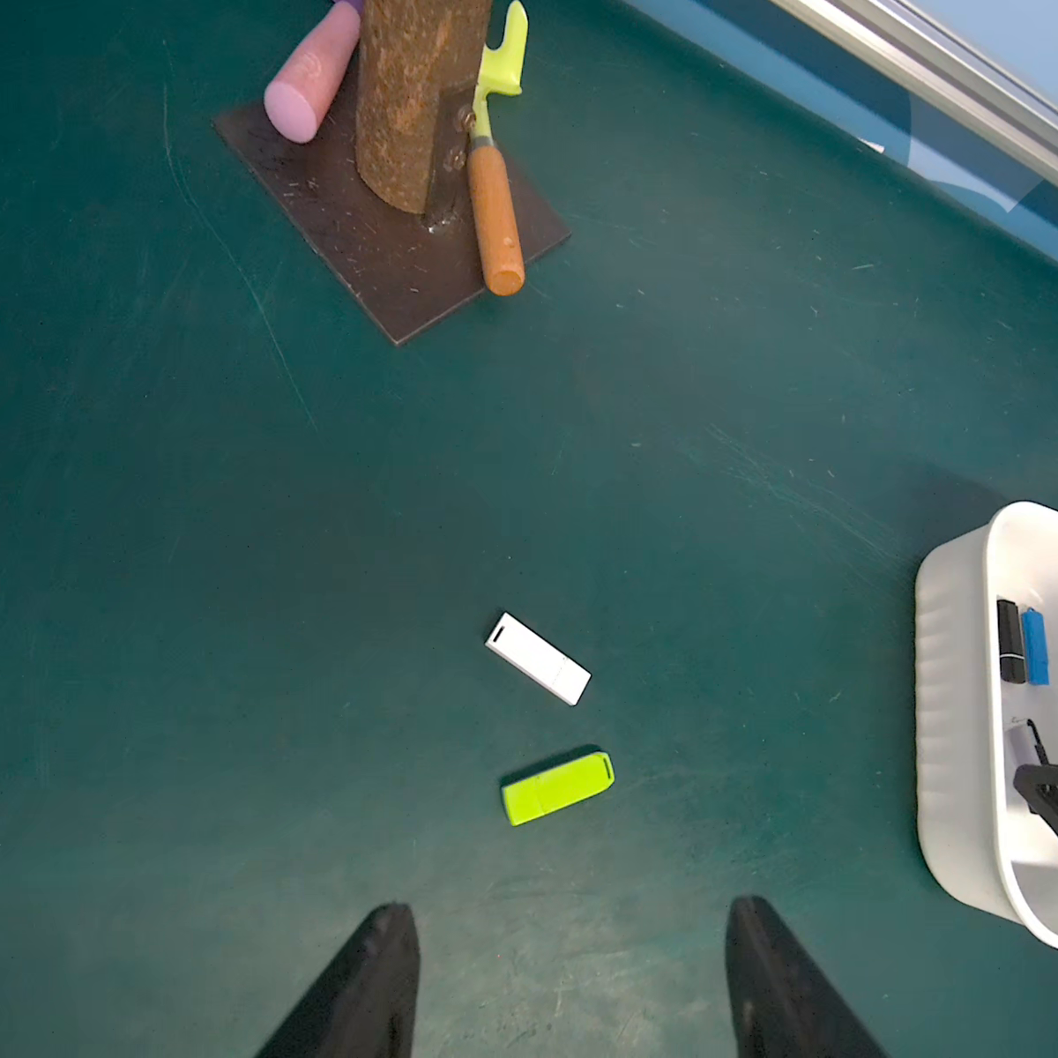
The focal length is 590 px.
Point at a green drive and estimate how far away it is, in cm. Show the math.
Pixel: (559, 786)
Edge pixels: (505, 807), (612, 767)
Size in the image = sqrt((612 - 505)^2 + (807 - 767)^2) = 114 px
True size ≈ 5.7 cm
Depth = focal length * true size / size in the image = 590 * 5.7 / 114 = 29.5 cm
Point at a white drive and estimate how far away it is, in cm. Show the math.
Pixel: (537, 659)
Edge pixels: (493, 627), (583, 691)
Size in the image = sqrt((583 - 493)^2 + (691 - 627)^2) = 110 px
True size ≈ 5.6 cm
Depth = focal length * true size / size in the image = 590 * 5.6 / 110 = 30.0 cm
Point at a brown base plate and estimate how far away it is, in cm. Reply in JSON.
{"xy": [398, 249], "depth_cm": 32.3}
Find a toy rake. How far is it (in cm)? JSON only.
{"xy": [497, 212], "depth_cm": 32.1}
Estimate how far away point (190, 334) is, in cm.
28.2
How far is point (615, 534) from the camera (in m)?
0.337
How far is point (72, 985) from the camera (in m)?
0.222
